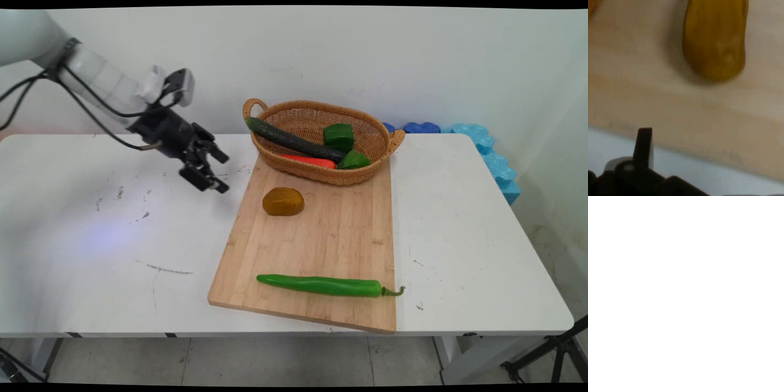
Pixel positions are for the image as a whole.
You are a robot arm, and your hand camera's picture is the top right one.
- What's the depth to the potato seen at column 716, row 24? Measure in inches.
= 11.4
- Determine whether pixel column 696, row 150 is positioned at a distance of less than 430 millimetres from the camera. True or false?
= true
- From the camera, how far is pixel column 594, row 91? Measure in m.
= 0.305
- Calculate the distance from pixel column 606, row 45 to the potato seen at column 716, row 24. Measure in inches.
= 3.9
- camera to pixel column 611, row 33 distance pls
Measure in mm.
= 324
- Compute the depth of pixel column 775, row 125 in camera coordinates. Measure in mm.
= 304
